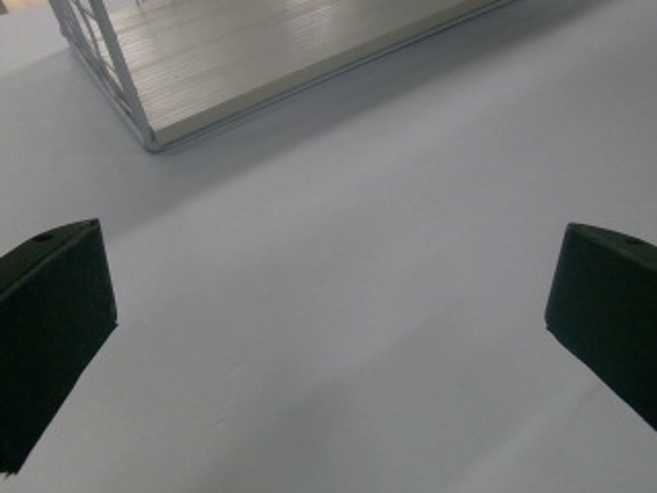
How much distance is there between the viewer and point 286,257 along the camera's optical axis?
18.8 cm

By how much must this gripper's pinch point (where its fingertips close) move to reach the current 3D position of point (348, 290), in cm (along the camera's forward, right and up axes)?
(6.6, 0.5, -1.5)

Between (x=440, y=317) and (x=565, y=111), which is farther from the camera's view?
(x=565, y=111)

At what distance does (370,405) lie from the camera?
0.490ft

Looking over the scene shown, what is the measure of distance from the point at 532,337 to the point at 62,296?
0.152 m

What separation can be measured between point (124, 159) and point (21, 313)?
0.184 metres

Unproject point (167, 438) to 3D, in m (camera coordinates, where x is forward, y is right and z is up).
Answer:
(0.142, -0.053, -0.063)

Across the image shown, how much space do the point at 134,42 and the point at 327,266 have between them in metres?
0.209

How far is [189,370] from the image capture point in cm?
15.6

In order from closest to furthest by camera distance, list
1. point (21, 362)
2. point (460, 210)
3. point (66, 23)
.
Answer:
point (21, 362), point (460, 210), point (66, 23)

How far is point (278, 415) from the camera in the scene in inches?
5.77

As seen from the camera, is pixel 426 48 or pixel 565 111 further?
pixel 426 48

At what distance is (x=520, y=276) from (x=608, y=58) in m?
0.188

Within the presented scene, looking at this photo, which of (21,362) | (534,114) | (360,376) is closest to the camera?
(21,362)

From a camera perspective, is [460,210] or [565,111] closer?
[460,210]

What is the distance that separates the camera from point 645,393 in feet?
0.246

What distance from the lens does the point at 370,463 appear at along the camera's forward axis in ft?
0.453

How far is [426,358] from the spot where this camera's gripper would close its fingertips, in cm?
6.9

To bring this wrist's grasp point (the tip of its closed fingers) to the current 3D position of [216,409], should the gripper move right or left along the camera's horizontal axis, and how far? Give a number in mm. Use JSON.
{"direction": "left", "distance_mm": 40}

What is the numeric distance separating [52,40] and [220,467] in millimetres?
330

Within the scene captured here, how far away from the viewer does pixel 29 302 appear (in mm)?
66

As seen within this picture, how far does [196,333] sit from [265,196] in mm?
75

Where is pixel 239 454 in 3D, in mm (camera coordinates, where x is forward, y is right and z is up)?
(139, -28, -66)

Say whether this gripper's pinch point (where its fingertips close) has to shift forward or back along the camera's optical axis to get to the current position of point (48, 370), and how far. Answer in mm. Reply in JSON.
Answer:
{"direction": "back", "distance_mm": 42}

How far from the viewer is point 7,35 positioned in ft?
1.051

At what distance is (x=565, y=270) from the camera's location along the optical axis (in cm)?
9.1

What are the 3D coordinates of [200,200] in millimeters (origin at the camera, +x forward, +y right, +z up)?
(209, -61, 22)
